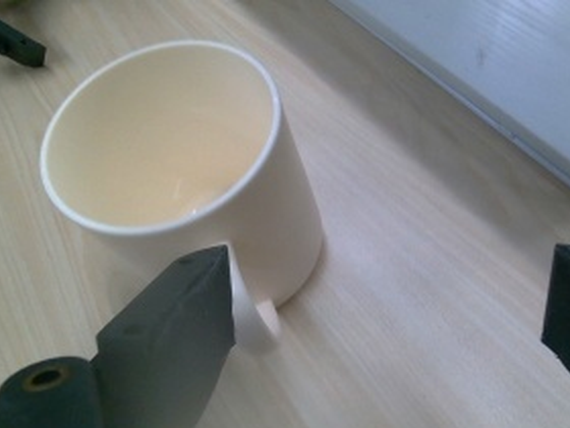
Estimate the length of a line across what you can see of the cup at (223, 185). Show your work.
Real size ≈ 10.9 cm
Opposite edges: (76, 88), (318, 248)
Apparent size = sqrt((318 - 76)^2 + (248 - 88)^2) = 290 px
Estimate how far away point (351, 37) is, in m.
0.289
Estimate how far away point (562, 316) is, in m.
0.092
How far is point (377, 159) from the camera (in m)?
0.242
